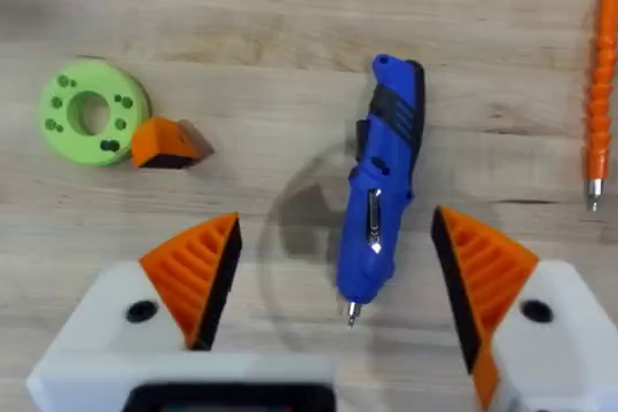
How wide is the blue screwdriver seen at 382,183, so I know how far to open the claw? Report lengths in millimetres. 53 millimetres
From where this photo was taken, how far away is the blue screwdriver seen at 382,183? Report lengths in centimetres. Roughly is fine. 34 centimetres
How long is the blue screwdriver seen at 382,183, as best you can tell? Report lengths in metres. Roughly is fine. 0.20 metres
